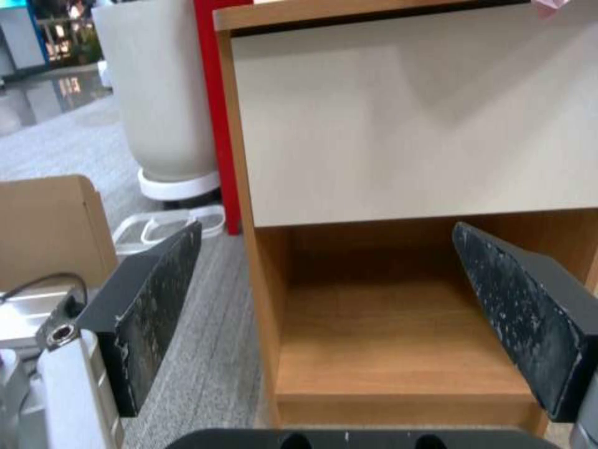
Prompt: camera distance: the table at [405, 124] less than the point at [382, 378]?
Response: yes

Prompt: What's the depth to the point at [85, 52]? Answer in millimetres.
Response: Its depth is about 5018 millimetres.

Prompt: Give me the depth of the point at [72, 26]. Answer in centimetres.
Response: Its depth is about 490.6 centimetres.

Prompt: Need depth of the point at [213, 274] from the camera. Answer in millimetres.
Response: 772 millimetres.

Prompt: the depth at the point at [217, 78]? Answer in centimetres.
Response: The depth is 75.6 centimetres.

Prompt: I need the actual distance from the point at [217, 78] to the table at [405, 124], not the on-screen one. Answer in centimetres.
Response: Just about 59.4 centimetres.

